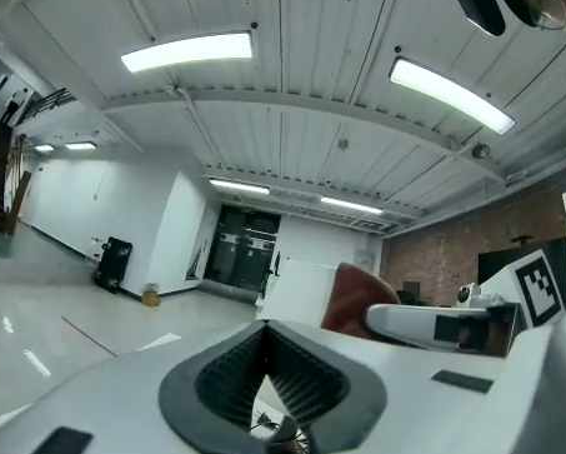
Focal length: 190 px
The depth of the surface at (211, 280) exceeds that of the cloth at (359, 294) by 13.9 feet.
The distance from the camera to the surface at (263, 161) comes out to 10.4 feet.
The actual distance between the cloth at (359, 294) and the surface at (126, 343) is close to 7.3 feet.
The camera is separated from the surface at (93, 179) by 8.7 feet.
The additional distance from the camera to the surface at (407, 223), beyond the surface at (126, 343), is 8.2 feet.
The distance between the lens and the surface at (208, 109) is 6.8 feet.
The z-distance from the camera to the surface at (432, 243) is 9.9 feet.
